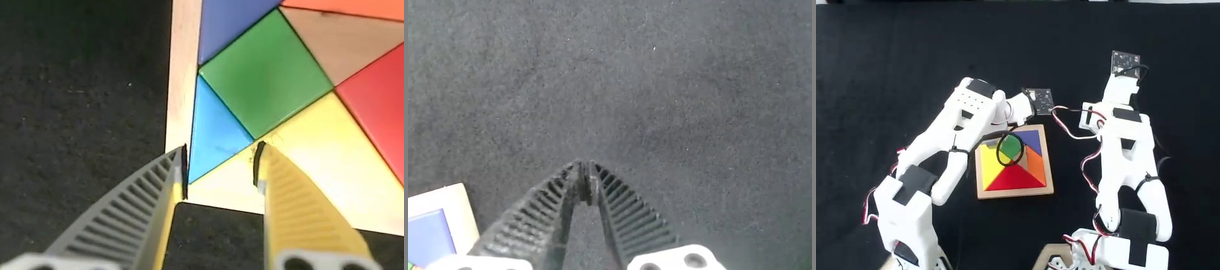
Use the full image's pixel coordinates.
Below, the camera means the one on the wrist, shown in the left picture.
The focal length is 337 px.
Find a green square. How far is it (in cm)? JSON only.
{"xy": [266, 73], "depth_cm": 12.5}
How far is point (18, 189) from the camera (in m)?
0.168
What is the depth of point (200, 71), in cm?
12.8
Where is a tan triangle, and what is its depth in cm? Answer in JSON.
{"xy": [347, 44], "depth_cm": 11.8}
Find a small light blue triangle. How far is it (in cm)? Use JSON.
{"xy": [212, 128], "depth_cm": 13.6}
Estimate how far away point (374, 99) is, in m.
0.123
